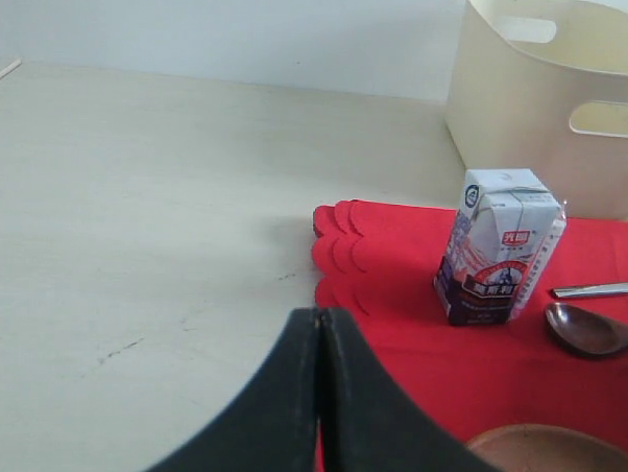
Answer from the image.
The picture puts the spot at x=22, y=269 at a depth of 37.6 centimeters.
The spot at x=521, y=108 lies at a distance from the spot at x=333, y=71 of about 29.5 centimeters.
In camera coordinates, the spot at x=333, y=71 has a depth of 65.6 centimeters.
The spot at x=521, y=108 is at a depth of 42.3 centimeters.
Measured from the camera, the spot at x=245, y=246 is 41.4 centimeters away.
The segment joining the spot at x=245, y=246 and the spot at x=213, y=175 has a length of 11.0 centimeters.
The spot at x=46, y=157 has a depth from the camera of 49.6 centimeters.
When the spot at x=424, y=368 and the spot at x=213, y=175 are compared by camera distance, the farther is the spot at x=213, y=175.
